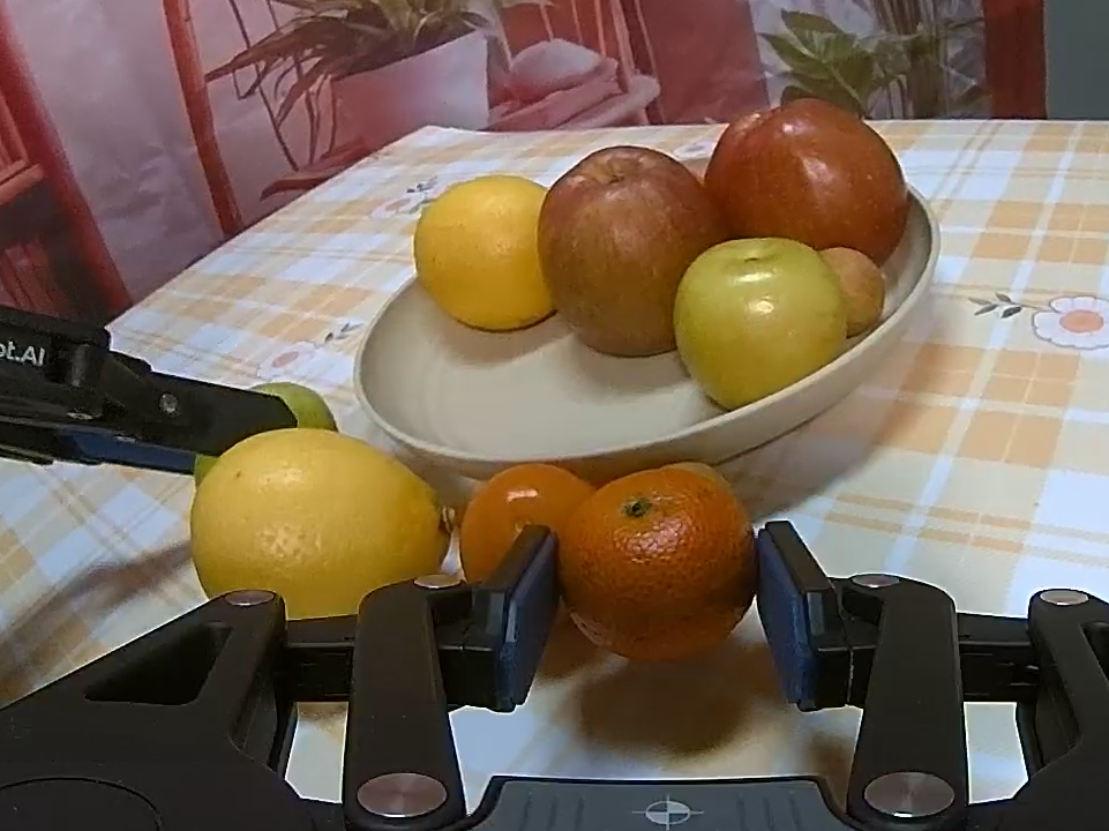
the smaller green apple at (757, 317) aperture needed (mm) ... 45
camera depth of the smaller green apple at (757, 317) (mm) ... 214
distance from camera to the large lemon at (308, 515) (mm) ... 178
